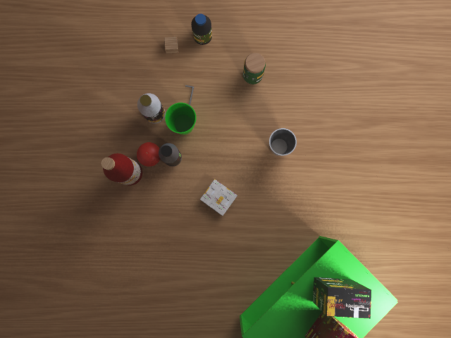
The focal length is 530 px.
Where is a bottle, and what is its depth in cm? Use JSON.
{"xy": [170, 154], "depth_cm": 141.6}
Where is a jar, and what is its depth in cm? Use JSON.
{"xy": [254, 68], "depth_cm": 147.0}
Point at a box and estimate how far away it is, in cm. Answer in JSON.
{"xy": [342, 298], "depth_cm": 111.6}
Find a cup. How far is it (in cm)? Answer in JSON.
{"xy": [180, 118], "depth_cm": 159.0}
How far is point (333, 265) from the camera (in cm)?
129.9
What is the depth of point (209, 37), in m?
1.58
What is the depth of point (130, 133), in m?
1.59
